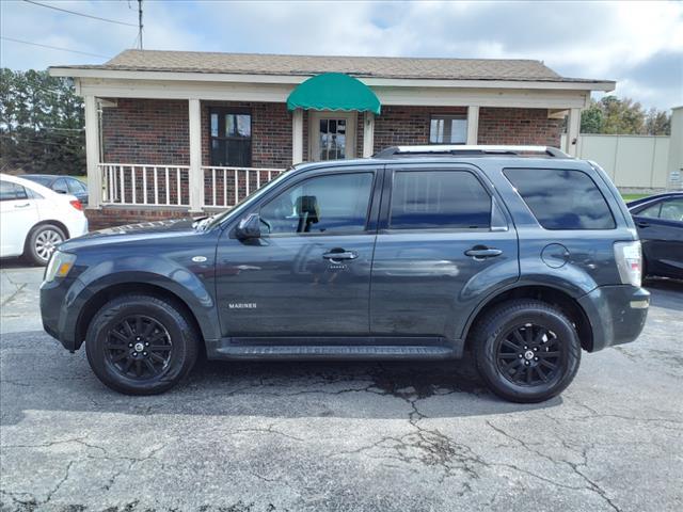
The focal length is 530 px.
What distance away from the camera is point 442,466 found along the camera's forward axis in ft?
9.78

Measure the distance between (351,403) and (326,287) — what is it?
87 centimetres

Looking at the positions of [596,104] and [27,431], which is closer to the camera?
[27,431]

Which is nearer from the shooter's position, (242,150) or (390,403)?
(390,403)

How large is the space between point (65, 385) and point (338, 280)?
232 centimetres

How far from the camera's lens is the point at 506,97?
36.8 feet

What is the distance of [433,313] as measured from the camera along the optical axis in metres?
3.77

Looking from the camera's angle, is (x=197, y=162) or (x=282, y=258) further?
(x=197, y=162)

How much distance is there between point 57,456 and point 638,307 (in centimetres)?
394

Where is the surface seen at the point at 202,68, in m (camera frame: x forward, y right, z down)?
(11.03, -2.91, -3.91)

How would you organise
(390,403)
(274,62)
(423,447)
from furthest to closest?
(274,62) → (390,403) → (423,447)

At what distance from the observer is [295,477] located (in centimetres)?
285

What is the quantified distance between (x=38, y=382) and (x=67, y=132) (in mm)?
63133

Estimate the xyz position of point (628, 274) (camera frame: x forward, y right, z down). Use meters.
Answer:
(3.77, 2.04, 0.13)

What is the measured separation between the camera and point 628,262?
376 centimetres

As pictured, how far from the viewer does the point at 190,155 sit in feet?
37.2

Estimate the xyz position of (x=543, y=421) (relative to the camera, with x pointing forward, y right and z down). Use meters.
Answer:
(3.59, 1.37, 1.13)

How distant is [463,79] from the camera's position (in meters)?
10.8

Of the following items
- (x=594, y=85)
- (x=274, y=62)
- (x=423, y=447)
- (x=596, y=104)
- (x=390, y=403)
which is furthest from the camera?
(x=596, y=104)

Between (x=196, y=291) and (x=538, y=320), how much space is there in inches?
96.2

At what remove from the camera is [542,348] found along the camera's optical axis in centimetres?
382

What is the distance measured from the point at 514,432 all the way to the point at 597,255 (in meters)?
1.38

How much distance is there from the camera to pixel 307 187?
3920mm
